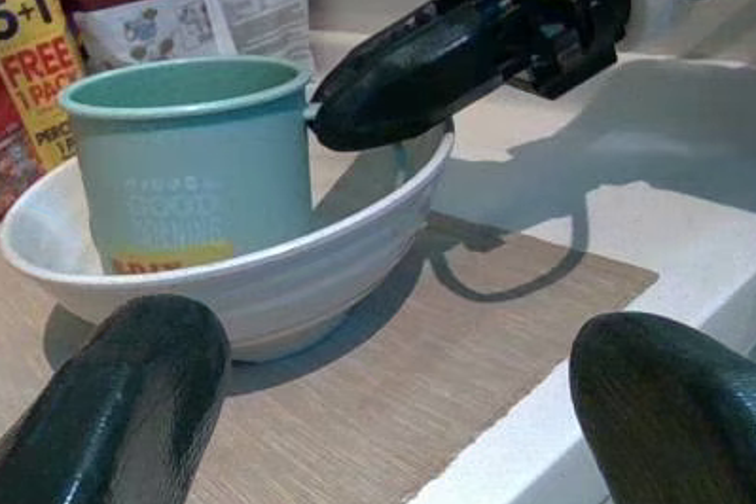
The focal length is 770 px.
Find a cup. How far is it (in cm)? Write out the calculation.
Position in the image: (192, 144)
Edge pixels: (83, 178), (306, 141)
Size in pixels = √((306 − 83)² + (178 − 141)²) = 226 px
Real size ≈ 7.4 cm
Depth = focal length × real size / size in pixels = 770 × 7.4 / 226 = 25.2 cm
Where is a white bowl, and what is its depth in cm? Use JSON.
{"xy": [279, 296], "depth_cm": 23.0}
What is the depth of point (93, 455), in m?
0.065
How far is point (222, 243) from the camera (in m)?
0.249
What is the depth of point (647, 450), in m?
0.084
